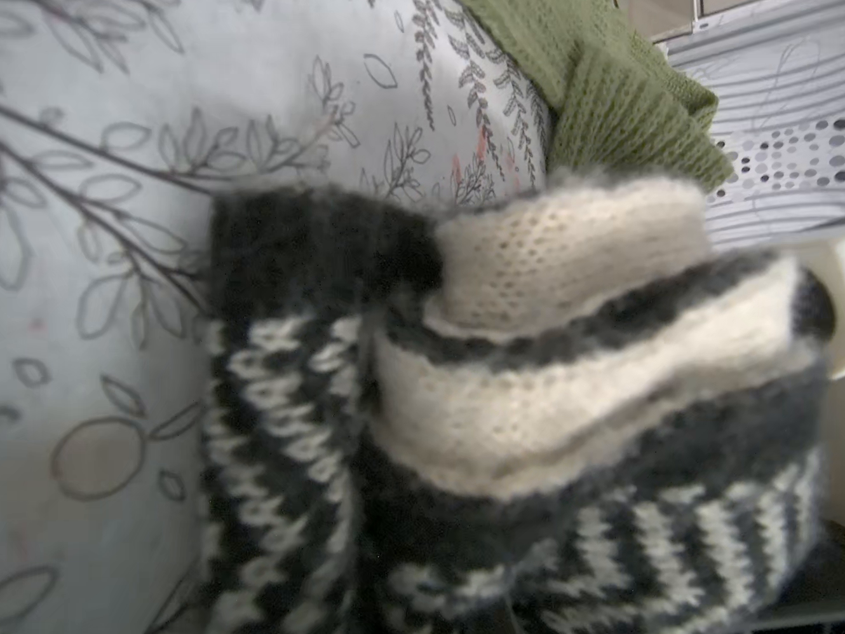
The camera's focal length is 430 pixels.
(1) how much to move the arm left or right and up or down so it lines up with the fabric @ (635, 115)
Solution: 81 millimeters right, then 76 millimeters up
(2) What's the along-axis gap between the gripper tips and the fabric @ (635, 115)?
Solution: 133 millimeters
